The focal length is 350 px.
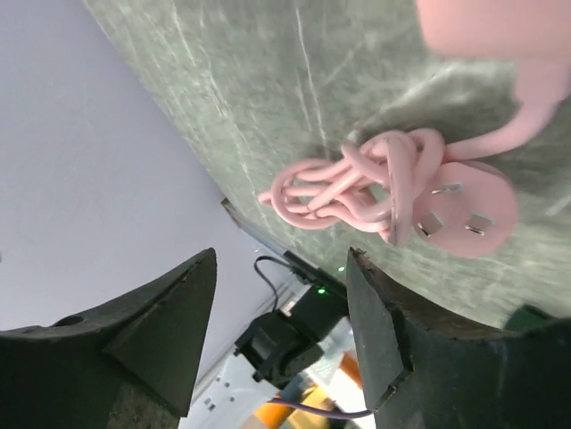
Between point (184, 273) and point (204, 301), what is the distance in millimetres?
22

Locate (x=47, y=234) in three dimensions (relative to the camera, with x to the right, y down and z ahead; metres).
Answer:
(-0.366, 0.033, 0.519)

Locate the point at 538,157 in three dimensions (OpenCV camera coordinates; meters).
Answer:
(0.087, -0.020, 0.123)

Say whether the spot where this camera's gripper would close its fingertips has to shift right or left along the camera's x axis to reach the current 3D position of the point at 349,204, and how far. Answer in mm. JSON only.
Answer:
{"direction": "right", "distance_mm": 35}

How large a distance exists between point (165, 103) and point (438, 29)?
1.494ft

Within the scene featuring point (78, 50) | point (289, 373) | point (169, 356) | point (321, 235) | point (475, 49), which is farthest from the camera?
point (78, 50)

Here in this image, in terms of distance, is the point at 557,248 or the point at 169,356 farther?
the point at 557,248

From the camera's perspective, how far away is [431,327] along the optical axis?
0.226 ft

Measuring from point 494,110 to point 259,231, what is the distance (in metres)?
0.538

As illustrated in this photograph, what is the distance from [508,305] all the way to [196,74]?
0.961 ft

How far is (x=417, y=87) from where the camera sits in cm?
14.0

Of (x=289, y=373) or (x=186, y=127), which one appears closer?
(x=289, y=373)

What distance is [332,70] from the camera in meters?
0.171

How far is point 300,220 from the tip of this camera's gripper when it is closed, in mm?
85

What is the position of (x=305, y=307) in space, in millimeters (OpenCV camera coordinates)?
(18, 128, 473)

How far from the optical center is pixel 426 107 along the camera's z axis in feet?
0.476

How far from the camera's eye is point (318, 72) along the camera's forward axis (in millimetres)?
180

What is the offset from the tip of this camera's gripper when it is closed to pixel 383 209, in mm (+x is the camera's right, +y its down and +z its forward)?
(42, -20, -5)

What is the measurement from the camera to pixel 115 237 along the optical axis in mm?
583

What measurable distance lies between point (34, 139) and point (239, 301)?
51.4 centimetres

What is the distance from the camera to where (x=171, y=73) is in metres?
0.351

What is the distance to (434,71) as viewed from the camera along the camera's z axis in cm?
12.9

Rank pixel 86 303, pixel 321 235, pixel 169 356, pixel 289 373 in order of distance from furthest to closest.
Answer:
pixel 86 303
pixel 289 373
pixel 321 235
pixel 169 356

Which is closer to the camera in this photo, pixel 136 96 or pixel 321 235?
pixel 321 235

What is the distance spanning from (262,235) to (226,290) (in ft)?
0.710

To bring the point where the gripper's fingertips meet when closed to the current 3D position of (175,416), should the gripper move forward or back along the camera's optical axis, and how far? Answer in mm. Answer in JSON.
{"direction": "back", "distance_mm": 50}

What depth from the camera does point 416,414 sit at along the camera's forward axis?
0.070 m
